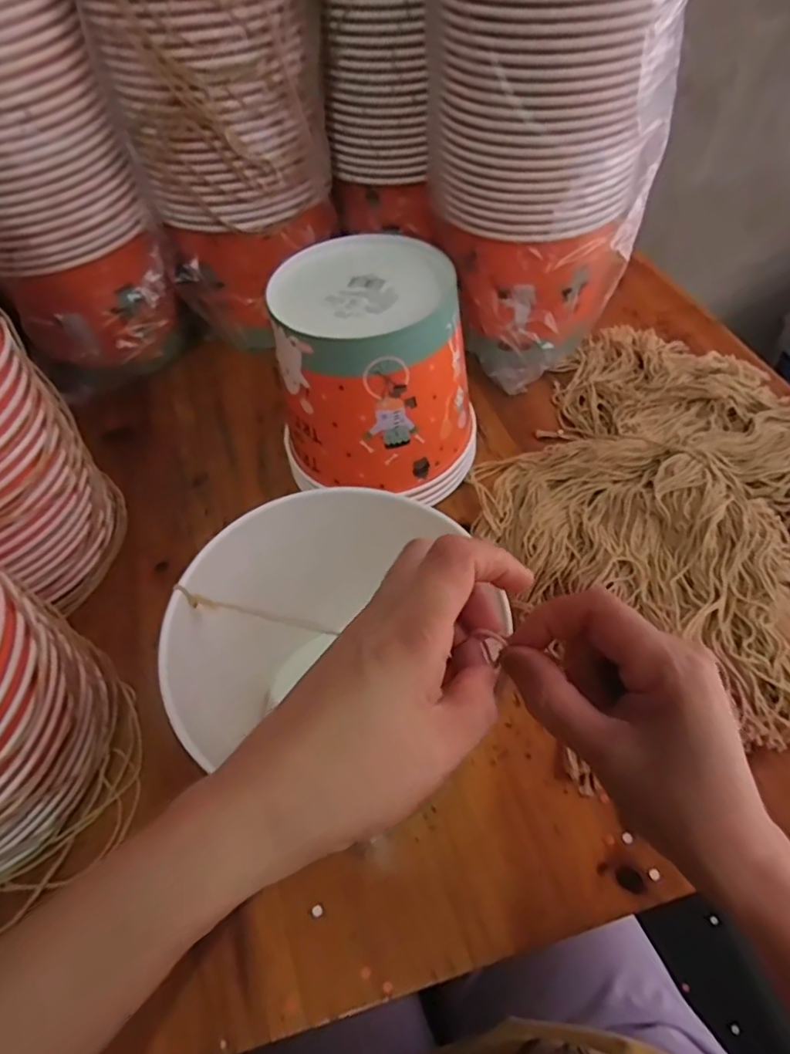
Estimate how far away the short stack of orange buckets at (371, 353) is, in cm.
46.9
